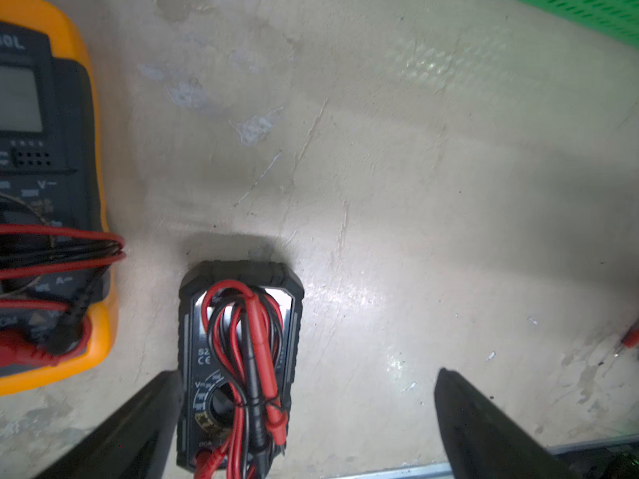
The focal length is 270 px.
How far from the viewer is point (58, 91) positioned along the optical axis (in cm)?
9.6

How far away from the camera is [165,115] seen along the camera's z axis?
0.427 ft

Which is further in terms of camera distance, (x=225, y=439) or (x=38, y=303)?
(x=225, y=439)

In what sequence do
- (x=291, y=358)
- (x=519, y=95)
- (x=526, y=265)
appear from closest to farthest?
1. (x=291, y=358)
2. (x=519, y=95)
3. (x=526, y=265)

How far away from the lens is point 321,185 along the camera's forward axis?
163 millimetres

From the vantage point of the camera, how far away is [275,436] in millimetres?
149

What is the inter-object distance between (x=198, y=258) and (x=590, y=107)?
298 mm

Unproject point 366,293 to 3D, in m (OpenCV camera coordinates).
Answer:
(0.033, 0.036, 0.192)

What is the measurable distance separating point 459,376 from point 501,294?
7.05 inches

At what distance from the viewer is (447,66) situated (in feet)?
0.545

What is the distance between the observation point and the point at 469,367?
0.795 ft

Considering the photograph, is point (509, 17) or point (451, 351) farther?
point (451, 351)

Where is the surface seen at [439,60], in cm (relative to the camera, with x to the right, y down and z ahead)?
(7.3, -10.3, 16.4)

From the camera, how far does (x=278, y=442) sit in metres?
0.150

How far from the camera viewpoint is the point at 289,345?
0.152 m

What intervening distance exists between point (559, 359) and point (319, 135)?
315 millimetres

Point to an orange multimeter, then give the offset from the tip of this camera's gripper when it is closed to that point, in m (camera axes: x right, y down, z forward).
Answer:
[13,208], offset (-0.112, -0.059, -0.001)

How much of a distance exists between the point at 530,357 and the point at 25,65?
1.269 feet

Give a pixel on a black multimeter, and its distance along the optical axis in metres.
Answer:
(191,353), 0.139 metres
